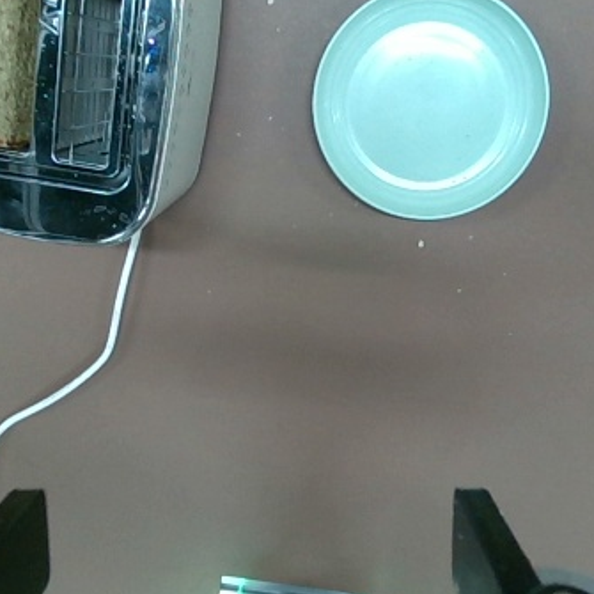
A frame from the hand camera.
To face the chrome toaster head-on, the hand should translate 13.4 centimeters left and 17.2 centimeters up.
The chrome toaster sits 43.3 centimeters from the camera.
